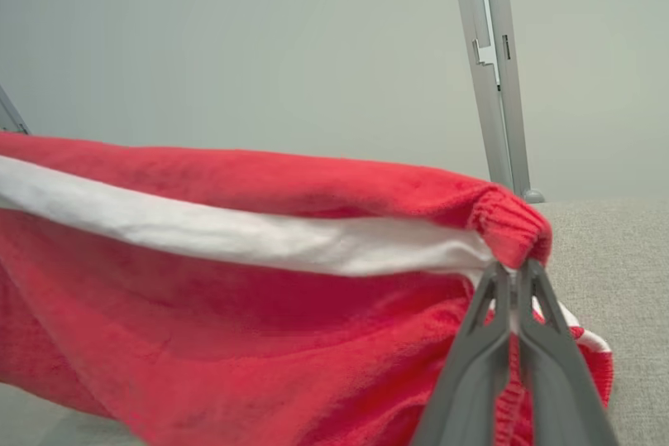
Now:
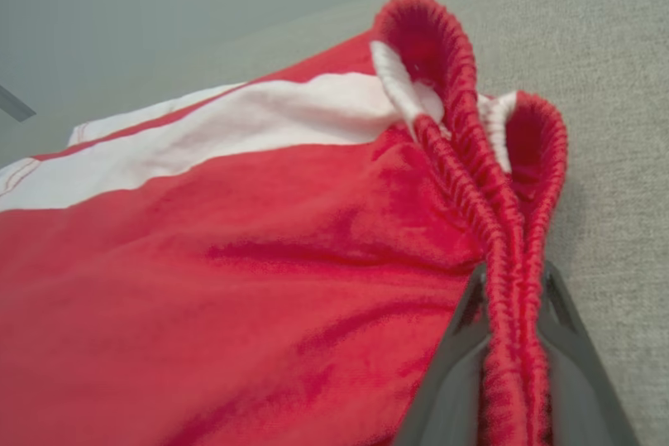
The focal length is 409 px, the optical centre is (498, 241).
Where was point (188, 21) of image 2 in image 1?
hidden
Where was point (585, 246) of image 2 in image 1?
hidden
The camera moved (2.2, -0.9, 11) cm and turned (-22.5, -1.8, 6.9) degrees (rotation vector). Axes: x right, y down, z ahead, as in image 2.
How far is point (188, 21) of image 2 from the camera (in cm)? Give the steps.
Same point in image 1: hidden, so can't triangulate
Estimated depth ≈ 61.4 cm
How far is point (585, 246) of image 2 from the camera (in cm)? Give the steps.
Same point in image 1: hidden, so can't triangulate
Estimated depth ≈ 10.9 cm
